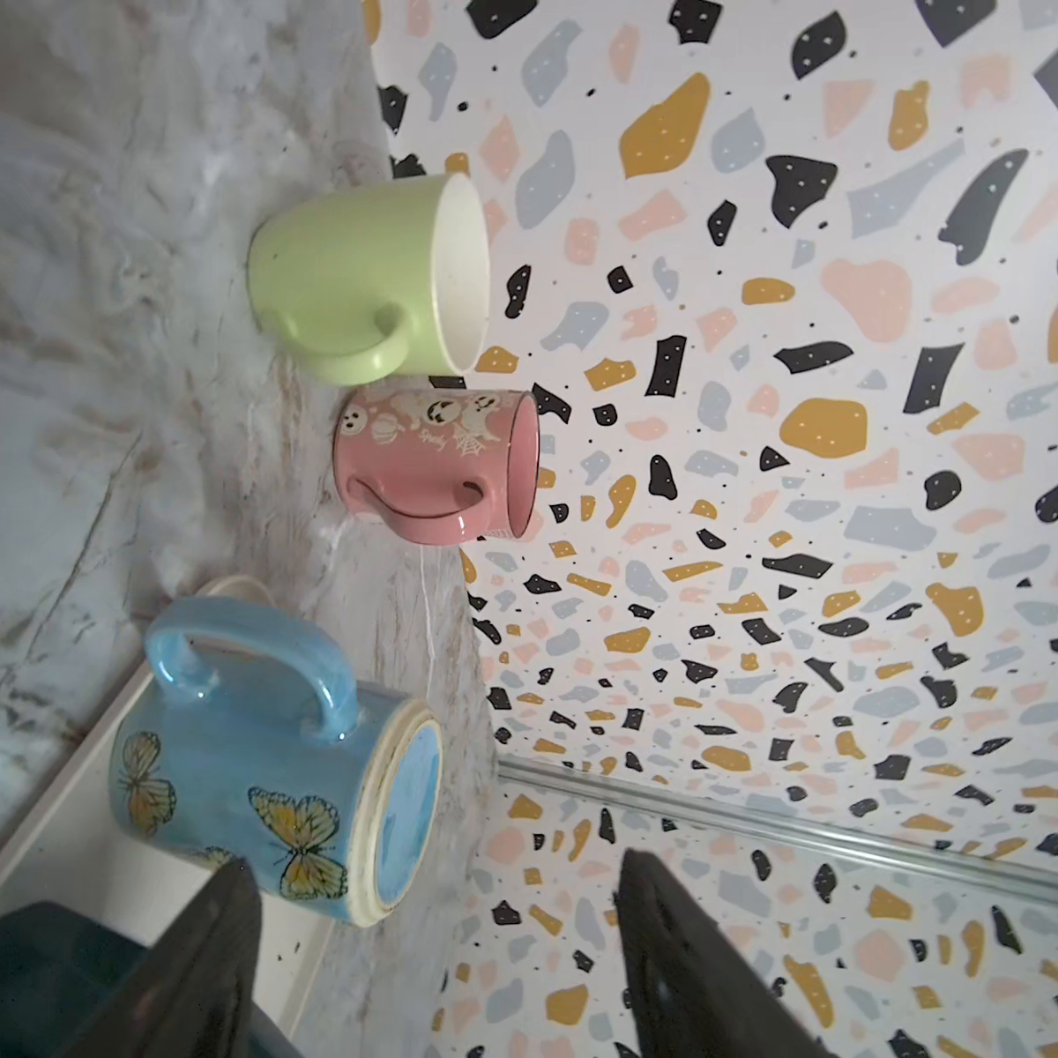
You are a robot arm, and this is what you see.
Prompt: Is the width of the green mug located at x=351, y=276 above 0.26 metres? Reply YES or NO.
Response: NO

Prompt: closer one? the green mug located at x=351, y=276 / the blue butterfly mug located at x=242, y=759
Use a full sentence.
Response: Between the green mug located at x=351, y=276 and the blue butterfly mug located at x=242, y=759, the one that comes first in depth is the blue butterfly mug.

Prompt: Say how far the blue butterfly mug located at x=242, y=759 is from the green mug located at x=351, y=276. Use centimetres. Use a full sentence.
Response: The blue butterfly mug located at x=242, y=759 and the green mug located at x=351, y=276 are 19.4 centimetres apart.

